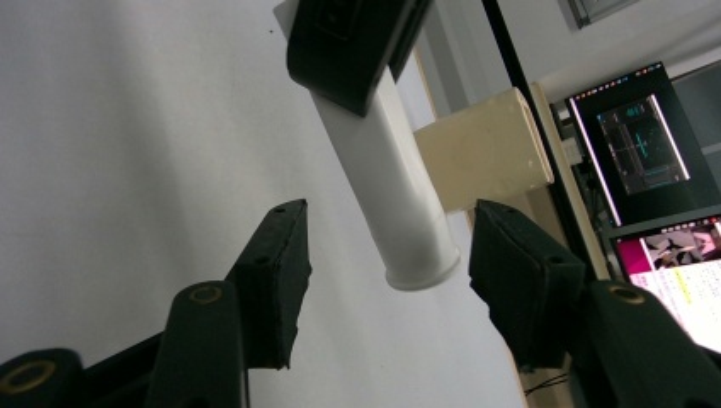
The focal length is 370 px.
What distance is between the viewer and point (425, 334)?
27.7 centimetres

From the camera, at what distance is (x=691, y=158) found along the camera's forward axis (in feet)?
5.100

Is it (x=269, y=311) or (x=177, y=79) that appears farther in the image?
(x=177, y=79)

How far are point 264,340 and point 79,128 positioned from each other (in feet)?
0.330

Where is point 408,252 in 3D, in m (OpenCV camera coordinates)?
(0.014, 0.014, 0.108)

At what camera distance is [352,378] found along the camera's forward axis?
0.631ft

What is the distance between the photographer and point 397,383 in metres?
0.224

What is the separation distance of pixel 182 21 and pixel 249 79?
0.131 feet

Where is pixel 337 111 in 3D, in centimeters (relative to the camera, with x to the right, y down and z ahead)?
(-0.6, -2.4, 9.8)

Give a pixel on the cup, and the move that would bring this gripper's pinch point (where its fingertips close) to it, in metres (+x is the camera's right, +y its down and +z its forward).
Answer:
(485,148), offset (0.093, -0.051, 0.186)

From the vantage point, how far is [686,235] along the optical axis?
1.558 m

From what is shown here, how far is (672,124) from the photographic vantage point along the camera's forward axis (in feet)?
5.167

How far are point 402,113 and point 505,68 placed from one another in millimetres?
1334

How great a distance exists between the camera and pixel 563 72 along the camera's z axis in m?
1.449

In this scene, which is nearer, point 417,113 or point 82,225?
point 82,225

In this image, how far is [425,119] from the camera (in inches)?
17.70

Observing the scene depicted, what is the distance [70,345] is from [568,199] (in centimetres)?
124.5

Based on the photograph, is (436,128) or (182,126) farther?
(436,128)
